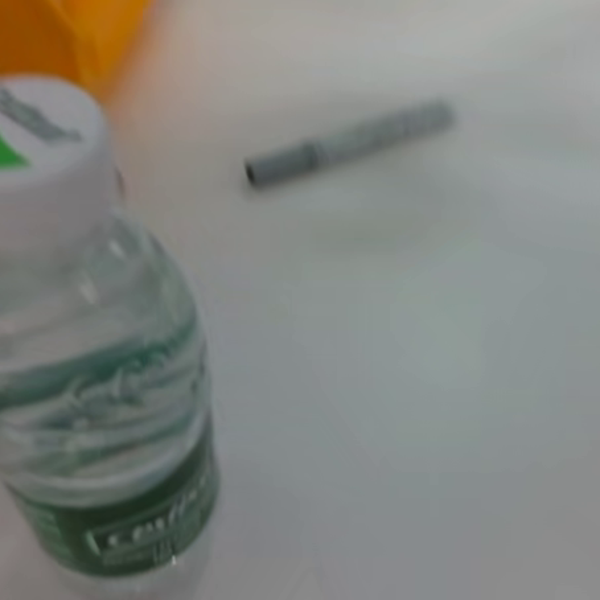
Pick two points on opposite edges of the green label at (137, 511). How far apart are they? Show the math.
Real size ≈ 5.1 cm
Opposite edges: (41, 543), (217, 485)
Size in pixels = √((217 - 41)² + (543 - 485)²) = 185 px
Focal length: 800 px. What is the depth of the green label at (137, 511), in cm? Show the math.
Distance = focal length × real size / size in pixels = 800 × 5.1 / 185 = 22.1 cm
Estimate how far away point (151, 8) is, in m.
0.479
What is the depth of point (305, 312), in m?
0.337
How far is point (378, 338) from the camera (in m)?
0.330
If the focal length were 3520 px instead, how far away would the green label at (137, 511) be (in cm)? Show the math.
Distance = focal length × real size / size in pixels = 3520 × 5.1 / 185 = 97.0 cm
